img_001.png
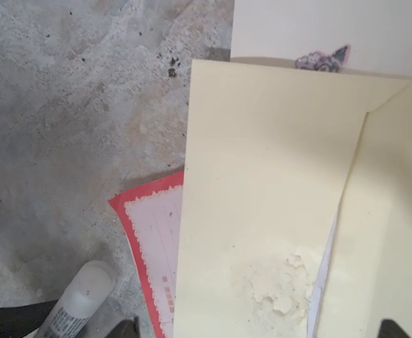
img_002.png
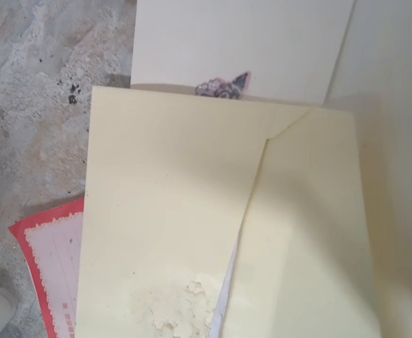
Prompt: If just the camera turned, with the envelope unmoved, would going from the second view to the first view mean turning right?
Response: No

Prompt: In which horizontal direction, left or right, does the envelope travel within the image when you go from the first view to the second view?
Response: Left

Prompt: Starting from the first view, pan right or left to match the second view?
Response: Right

